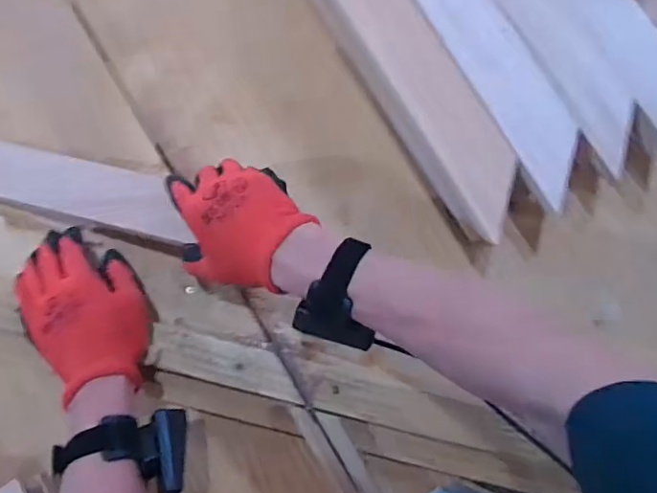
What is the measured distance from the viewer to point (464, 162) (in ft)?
1.61

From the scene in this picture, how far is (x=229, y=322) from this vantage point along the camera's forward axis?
0.52 metres

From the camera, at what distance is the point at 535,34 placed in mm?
523

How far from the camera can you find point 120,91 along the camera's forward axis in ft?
1.99

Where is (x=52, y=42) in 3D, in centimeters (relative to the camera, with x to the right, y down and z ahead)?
(-31.2, -22.9, 60.3)

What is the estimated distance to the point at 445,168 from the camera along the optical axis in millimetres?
489

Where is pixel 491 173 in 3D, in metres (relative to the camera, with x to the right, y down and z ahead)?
(0.144, -0.063, 0.485)

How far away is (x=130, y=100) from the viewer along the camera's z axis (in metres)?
0.60

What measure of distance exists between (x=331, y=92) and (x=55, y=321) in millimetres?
365

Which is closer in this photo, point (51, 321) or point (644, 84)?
point (51, 321)

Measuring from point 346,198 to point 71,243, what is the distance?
0.905 ft

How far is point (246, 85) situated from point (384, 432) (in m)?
0.40

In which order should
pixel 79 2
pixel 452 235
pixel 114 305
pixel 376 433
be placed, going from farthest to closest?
pixel 79 2, pixel 452 235, pixel 376 433, pixel 114 305

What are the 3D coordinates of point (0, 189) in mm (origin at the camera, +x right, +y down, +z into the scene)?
(-345, -60, 549)

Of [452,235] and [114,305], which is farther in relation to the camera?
[452,235]

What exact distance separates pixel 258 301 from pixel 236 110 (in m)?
0.22

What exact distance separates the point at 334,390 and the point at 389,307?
5.62 inches

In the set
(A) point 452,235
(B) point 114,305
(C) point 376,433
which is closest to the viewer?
(B) point 114,305

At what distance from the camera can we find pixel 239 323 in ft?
1.71

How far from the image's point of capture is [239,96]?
0.60m

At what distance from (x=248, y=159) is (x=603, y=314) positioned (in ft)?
1.31

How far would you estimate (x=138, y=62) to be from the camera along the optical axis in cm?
61.5

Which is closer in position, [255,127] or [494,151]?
[494,151]
